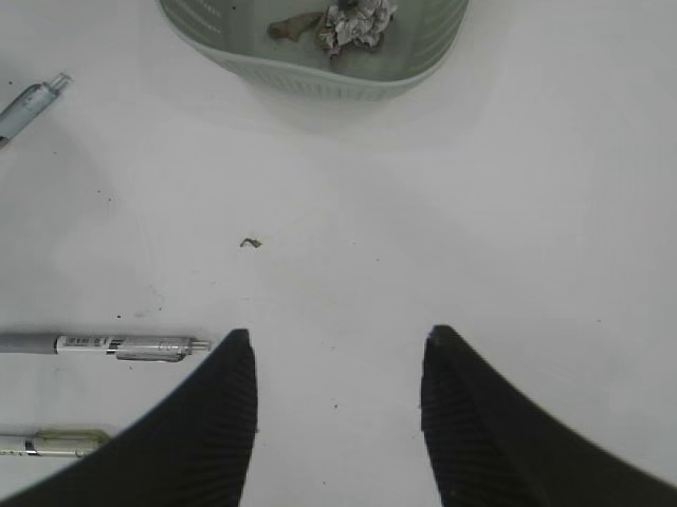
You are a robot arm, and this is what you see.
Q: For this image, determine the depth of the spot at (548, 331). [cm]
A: About 34.3 cm
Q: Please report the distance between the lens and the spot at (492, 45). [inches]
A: About 13.3 in
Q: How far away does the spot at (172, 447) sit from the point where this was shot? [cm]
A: About 7.3 cm
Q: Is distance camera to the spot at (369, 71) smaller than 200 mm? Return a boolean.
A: False
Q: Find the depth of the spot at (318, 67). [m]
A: About 0.335 m
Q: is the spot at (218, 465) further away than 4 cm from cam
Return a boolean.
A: True
